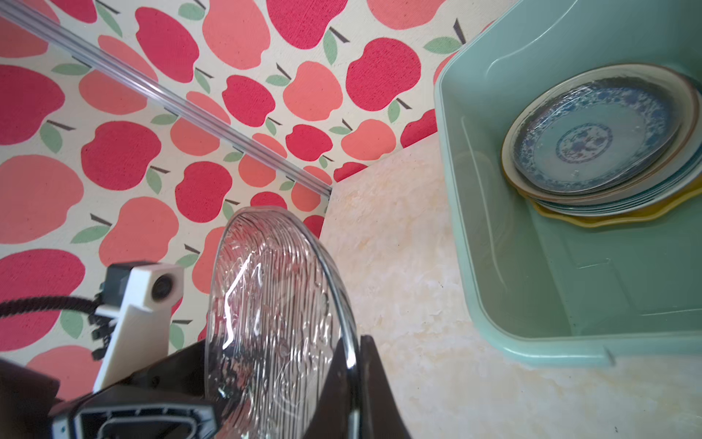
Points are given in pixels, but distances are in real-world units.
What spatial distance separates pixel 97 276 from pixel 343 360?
0.785 m

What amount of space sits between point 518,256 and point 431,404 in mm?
263

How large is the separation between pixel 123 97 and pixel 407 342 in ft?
3.032

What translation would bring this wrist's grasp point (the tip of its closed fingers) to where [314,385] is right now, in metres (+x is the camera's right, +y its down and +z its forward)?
(-0.018, 0.031, 0.027)

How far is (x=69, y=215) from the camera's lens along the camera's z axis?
567mm

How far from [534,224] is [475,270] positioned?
0.218m

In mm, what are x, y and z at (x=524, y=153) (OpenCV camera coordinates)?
(249, -76, 360)

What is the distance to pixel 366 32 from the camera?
483mm

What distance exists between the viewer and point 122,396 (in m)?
0.154

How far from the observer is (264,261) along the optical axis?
155 millimetres

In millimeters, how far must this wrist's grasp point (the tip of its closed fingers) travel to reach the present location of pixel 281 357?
68

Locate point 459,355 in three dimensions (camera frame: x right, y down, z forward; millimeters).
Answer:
(161, 209, 377)

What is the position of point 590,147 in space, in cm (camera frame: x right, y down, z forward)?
(29.5, -7.2, 30.7)

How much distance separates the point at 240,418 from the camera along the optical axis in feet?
0.514

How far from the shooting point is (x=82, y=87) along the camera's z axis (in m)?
0.625

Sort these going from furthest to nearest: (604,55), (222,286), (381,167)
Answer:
(381,167) > (604,55) > (222,286)

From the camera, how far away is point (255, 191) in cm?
85.6

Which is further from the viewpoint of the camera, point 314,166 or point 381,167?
point 314,166

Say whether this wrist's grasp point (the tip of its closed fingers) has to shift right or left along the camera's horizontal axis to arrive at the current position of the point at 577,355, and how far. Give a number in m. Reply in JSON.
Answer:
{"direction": "right", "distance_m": 0.133}

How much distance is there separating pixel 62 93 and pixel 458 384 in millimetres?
1030

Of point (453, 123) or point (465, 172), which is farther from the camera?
point (453, 123)

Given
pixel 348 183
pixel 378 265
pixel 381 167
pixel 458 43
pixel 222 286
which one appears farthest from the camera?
pixel 348 183

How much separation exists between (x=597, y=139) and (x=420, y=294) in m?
0.336

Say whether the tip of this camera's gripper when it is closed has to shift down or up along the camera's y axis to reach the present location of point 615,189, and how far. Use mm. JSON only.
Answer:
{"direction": "up", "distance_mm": 70}

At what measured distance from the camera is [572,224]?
328mm

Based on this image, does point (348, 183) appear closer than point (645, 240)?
No

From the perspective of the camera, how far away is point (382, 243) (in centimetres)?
61.7
